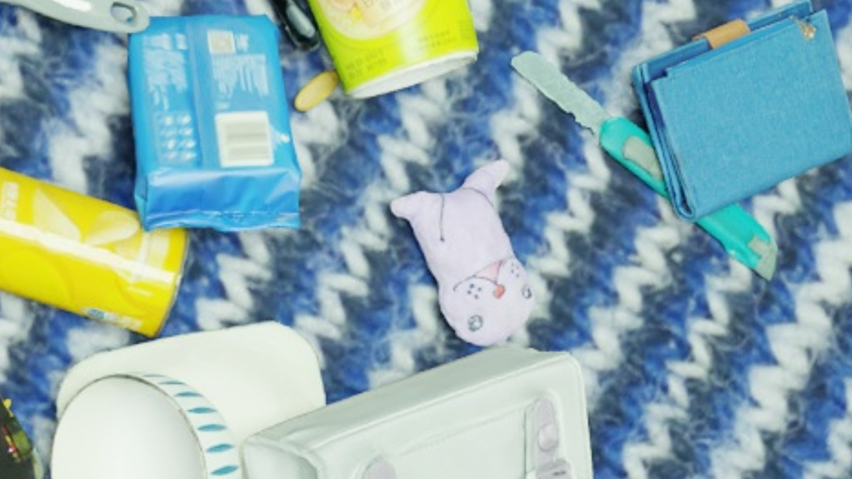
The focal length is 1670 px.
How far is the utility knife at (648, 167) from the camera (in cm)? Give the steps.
Edge pixels: (517, 54), (776, 266)
Actual size across the view: about 21.1 cm
Size in pixels = sqrt((776 - 517)^2 + (266 - 54)^2) = 335 px
Depth = focal length * actual size / size in pixels = 1670 * 21.1 / 335 = 105.2 cm
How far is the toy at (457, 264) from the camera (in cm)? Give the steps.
Edge pixels: (447, 191), (506, 342)
Actual size across the view: about 9.9 cm
Size in pixels = sqrt((506 - 447)^2 + (342 - 191)^2) = 162 px
Depth = focal length * actual size / size in pixels = 1670 * 9.9 / 162 = 102.1 cm
